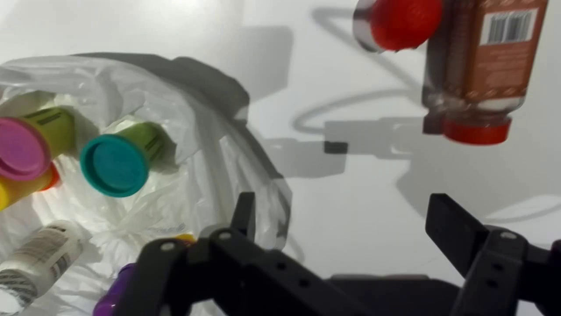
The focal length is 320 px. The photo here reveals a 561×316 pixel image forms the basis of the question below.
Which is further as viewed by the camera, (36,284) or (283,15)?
(36,284)

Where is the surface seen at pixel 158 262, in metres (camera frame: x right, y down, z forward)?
(-0.038, 0.032, 0.099)

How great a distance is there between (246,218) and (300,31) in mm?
172

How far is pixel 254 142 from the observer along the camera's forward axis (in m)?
0.289

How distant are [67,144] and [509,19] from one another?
0.340 metres

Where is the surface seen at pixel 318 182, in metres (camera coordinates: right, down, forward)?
(0.035, 0.021, 0.302)

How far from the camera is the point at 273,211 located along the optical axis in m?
0.289

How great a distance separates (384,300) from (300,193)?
22.2cm

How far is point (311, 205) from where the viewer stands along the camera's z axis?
313 mm

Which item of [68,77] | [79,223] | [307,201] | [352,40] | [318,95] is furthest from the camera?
[79,223]

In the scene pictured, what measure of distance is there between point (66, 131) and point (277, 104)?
0.181 meters

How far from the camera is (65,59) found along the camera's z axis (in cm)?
21.8

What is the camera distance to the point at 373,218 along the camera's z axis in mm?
315

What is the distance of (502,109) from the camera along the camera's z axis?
0.217 metres

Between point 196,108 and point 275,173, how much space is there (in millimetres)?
95

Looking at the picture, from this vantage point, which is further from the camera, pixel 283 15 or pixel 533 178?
pixel 533 178

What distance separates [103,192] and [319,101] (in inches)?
7.37

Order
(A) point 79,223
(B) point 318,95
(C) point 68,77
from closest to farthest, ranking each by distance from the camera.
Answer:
(C) point 68,77
(B) point 318,95
(A) point 79,223

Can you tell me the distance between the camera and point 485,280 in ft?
0.282

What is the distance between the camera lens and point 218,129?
0.841 feet

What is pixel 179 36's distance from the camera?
0.254 metres

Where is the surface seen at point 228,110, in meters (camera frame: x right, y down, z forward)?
(-0.047, -0.042, 0.278)

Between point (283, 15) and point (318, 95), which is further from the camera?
point (318, 95)
